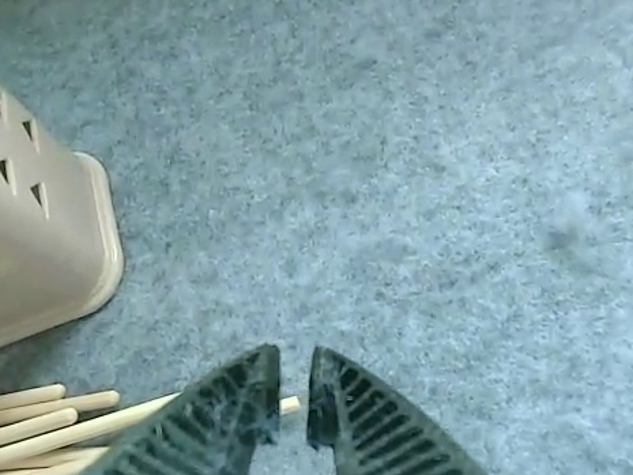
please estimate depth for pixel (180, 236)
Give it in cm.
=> approx. 23.6cm
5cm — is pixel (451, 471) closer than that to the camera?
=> no
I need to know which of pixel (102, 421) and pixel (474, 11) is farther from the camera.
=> pixel (474, 11)
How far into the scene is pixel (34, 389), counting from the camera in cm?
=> approx. 21.8cm
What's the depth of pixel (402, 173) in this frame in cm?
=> approx. 22.5cm
